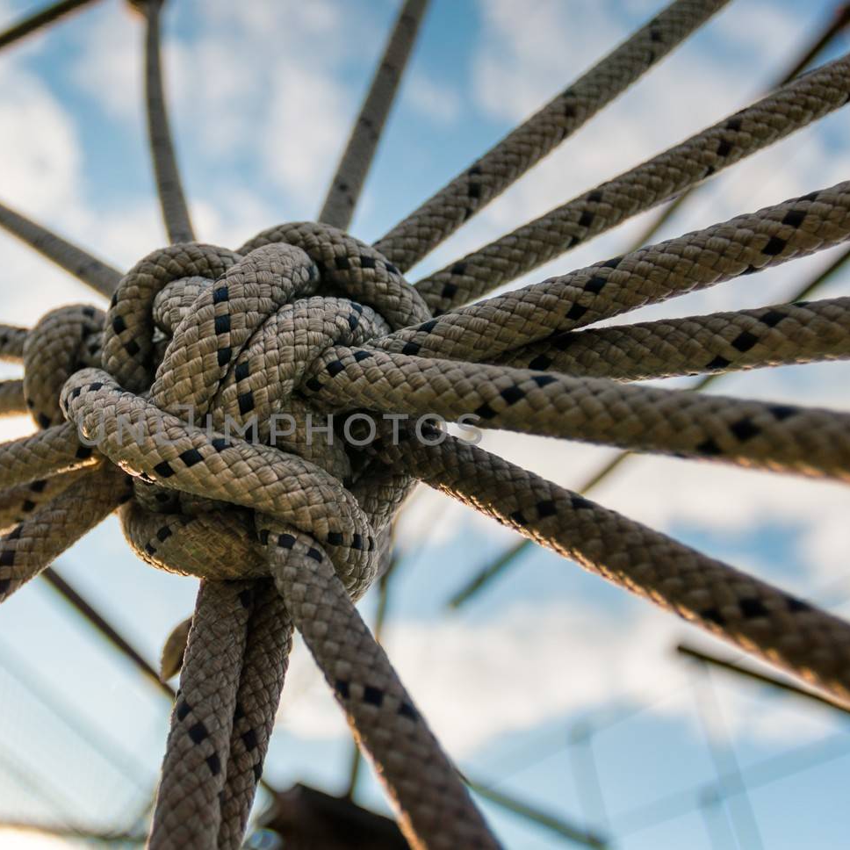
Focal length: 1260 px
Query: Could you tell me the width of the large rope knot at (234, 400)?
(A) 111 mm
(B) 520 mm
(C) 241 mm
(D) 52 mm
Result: A
